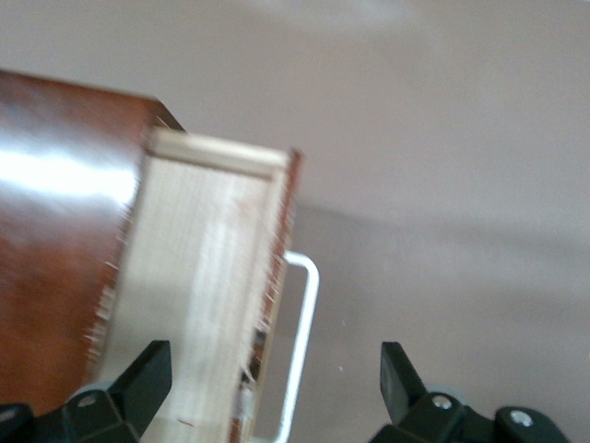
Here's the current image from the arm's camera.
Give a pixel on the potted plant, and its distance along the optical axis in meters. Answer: Can't see any potted plant
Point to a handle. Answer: (303, 341)
